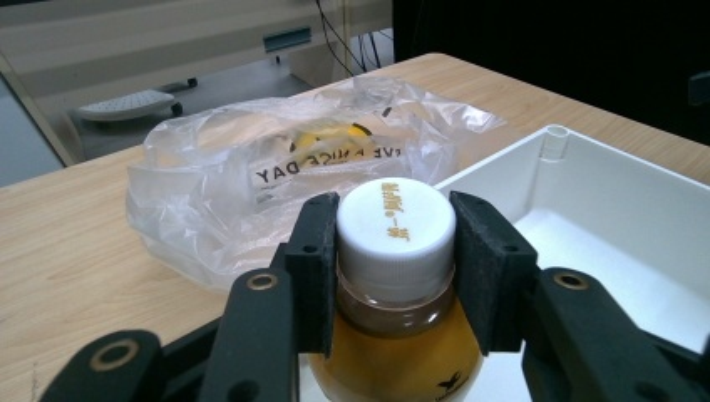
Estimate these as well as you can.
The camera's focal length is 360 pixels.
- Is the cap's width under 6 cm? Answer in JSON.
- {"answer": true}
